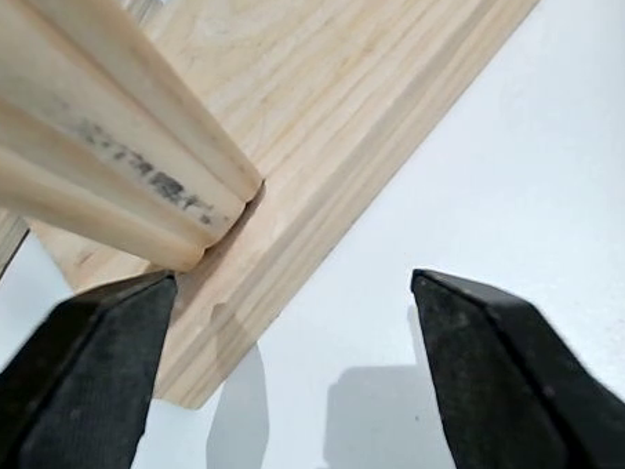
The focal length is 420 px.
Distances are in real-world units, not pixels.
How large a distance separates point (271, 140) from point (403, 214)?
4.9 centimetres

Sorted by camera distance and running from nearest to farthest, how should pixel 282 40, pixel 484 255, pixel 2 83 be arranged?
pixel 2 83 → pixel 484 255 → pixel 282 40

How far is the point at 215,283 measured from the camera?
123 millimetres

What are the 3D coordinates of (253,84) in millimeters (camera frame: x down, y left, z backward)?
(-52, 21, -149)

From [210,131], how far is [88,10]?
0.037m

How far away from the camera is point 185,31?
0.608ft

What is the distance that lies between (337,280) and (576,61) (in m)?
0.100

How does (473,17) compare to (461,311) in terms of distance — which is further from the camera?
(473,17)

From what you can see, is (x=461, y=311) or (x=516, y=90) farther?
(x=516, y=90)

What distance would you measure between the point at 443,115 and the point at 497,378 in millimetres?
103

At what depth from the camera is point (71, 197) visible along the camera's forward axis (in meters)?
0.082

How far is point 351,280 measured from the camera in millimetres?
133

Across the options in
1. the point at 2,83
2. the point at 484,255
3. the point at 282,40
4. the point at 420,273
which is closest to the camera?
the point at 2,83

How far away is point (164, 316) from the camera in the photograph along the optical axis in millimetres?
92

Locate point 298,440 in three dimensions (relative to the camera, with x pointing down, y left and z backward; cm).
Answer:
(6.0, 0.4, -11.8)

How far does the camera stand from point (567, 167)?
0.409 feet

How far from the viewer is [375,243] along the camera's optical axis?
135 millimetres

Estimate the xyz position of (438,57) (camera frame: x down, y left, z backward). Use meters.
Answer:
(-0.052, -0.037, -0.129)

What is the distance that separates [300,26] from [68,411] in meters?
0.141

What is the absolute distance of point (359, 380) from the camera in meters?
0.120

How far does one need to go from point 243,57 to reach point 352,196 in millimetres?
70

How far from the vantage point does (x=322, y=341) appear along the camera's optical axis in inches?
5.06

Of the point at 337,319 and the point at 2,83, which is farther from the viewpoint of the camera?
the point at 337,319
